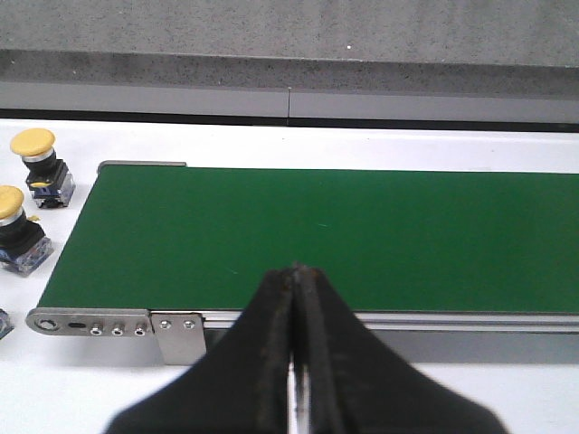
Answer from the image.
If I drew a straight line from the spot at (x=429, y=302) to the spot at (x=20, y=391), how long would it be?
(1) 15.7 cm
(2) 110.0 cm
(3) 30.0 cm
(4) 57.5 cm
(3) 30.0 cm
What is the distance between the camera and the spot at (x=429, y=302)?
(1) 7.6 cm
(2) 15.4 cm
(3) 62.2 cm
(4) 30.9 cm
(4) 30.9 cm
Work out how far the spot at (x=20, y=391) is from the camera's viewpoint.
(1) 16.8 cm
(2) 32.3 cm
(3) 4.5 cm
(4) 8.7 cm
(2) 32.3 cm
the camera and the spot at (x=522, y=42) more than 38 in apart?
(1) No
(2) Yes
(1) No
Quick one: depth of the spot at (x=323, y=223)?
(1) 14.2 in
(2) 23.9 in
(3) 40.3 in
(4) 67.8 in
(1) 14.2 in
